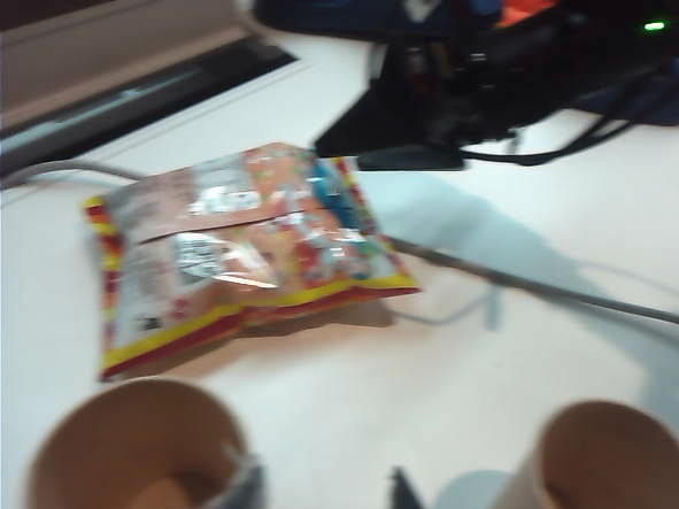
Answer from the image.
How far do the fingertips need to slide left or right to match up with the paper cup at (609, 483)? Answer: right by 12.5 centimetres
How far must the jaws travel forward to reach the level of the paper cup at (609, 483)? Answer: 11.8 centimetres
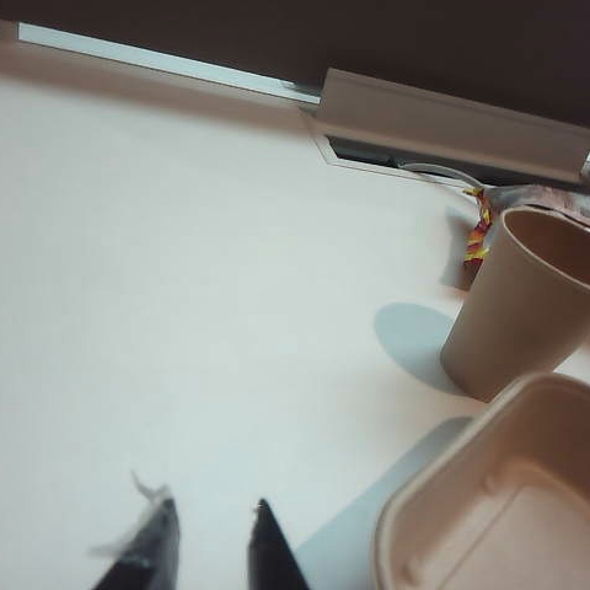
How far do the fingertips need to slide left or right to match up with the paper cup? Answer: right by 14.6 centimetres
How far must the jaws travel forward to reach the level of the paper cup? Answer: 18.1 centimetres
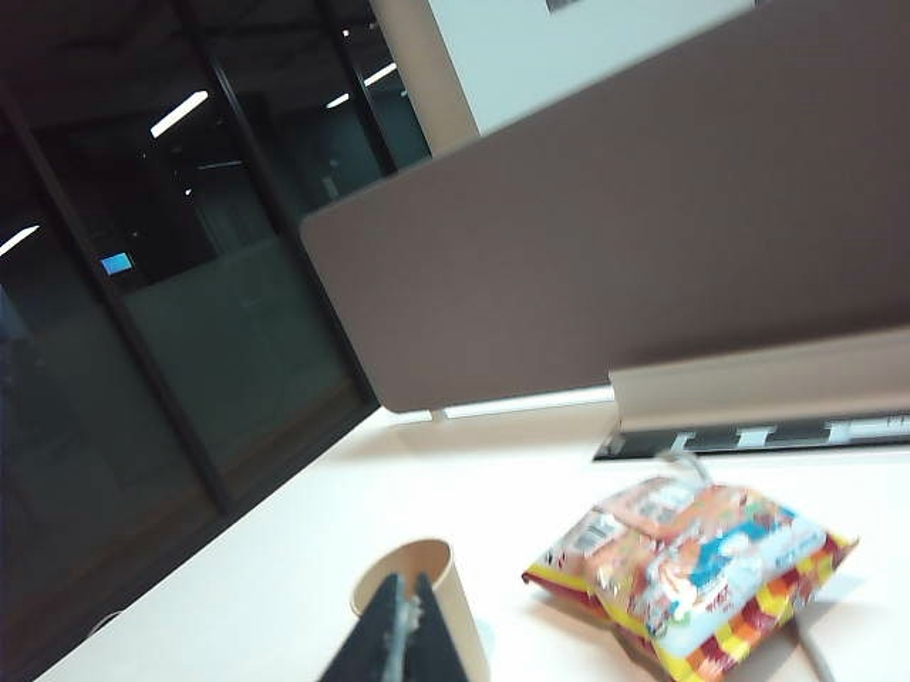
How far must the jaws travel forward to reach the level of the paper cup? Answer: 25.3 centimetres
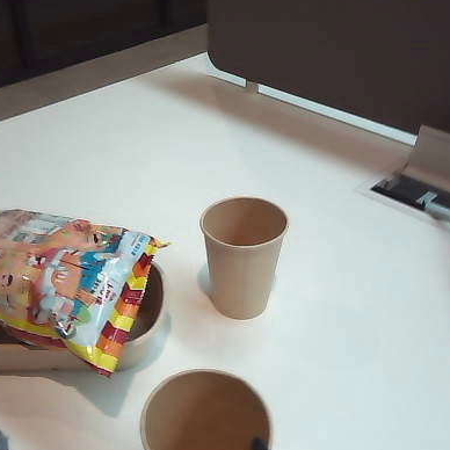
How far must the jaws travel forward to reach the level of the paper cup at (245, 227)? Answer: 35.5 centimetres
